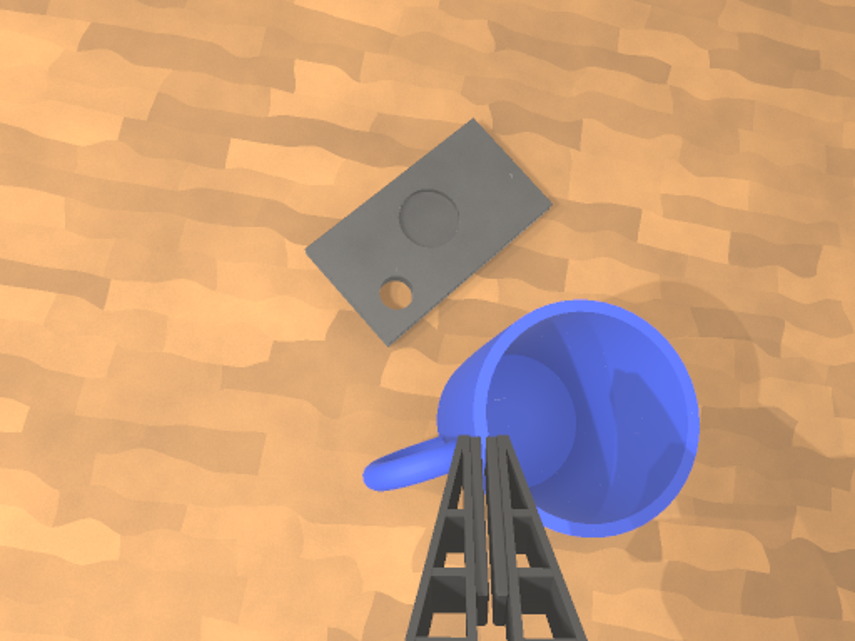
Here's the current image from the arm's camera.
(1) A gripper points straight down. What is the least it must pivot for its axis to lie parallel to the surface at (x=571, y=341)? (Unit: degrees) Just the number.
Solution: 1
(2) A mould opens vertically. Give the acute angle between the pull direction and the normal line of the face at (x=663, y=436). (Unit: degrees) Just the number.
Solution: 90
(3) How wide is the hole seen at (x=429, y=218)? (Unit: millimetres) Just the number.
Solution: 31
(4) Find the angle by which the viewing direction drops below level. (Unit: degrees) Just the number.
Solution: 77
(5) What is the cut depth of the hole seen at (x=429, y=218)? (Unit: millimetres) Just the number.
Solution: 3
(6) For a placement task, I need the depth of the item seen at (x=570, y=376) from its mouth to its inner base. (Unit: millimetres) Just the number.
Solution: 96
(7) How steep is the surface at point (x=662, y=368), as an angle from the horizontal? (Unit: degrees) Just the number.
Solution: 89
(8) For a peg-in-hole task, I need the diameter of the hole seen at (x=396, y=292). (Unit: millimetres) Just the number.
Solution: 17
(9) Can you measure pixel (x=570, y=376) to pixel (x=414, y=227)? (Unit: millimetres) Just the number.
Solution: 105
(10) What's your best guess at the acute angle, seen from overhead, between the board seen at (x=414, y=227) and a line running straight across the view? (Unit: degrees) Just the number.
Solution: 42
